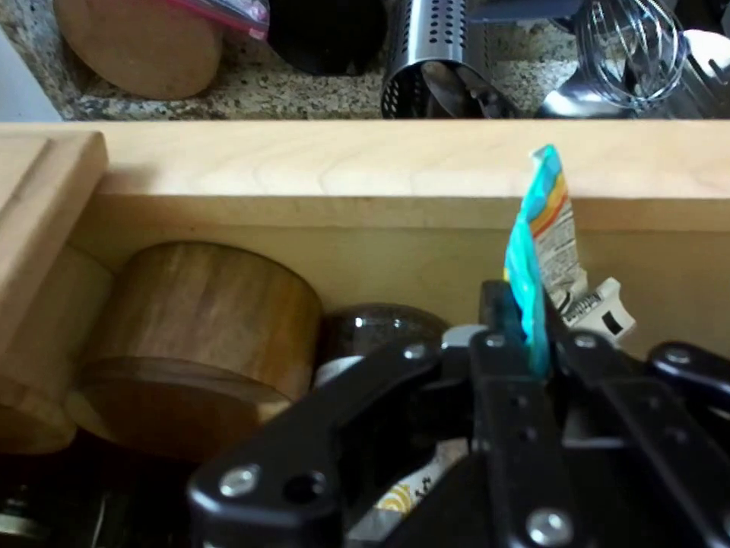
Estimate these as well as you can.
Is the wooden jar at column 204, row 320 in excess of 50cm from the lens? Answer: Nope.
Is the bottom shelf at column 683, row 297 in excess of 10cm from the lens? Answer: Yep.
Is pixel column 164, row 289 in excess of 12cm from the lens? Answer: Yep.
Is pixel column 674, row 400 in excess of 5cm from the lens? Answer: Yep.
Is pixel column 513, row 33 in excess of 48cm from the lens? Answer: Yep.
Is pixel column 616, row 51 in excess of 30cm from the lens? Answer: Yep.
